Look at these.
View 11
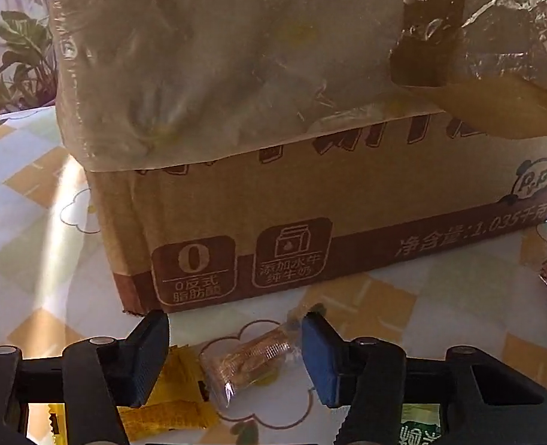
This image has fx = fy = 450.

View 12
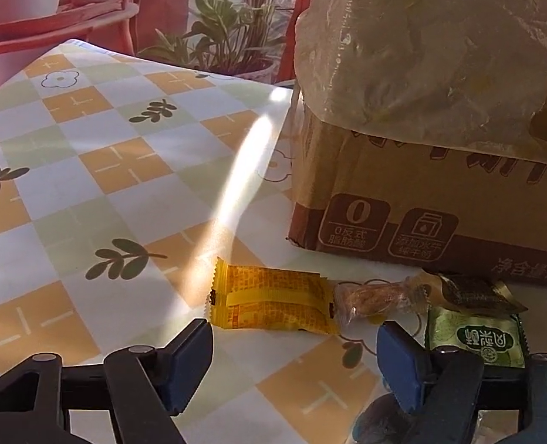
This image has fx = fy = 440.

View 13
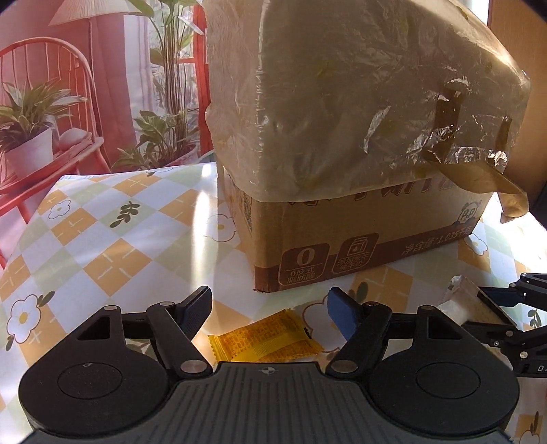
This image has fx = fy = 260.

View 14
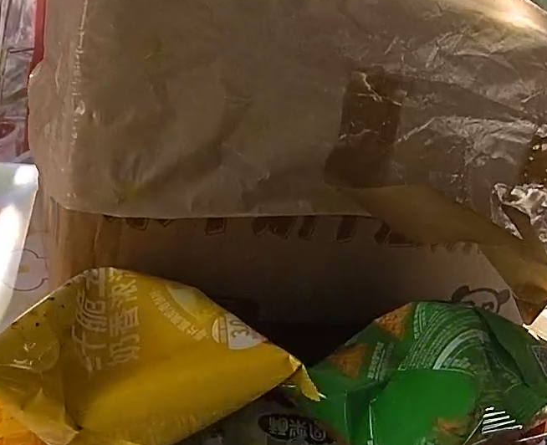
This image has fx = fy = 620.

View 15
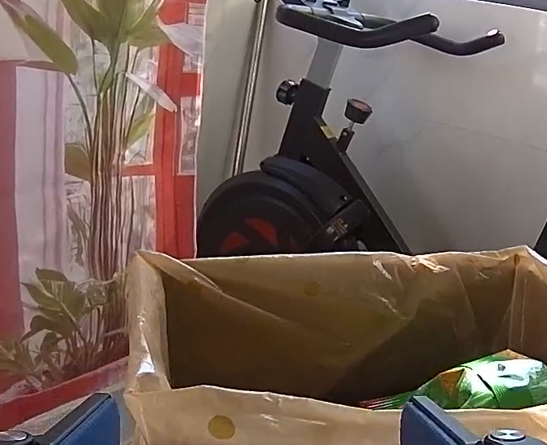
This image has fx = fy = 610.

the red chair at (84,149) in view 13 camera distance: 51.9 cm.
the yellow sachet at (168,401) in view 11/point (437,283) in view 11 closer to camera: The yellow sachet at (168,401) in view 11.
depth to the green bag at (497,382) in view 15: 32.1 cm.
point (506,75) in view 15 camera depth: 122.7 cm.
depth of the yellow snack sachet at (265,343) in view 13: 15.6 cm.
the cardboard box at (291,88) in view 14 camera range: 24.1 cm.
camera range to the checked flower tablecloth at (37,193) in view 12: 27.3 cm.
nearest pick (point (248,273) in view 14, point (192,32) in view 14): Point (192,32) in view 14.
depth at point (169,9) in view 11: 11.1 cm.
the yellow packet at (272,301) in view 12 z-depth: 22.7 cm.
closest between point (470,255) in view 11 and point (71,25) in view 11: Point (71,25) in view 11.
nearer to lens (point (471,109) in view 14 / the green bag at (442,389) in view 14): The green bag at (442,389) in view 14.
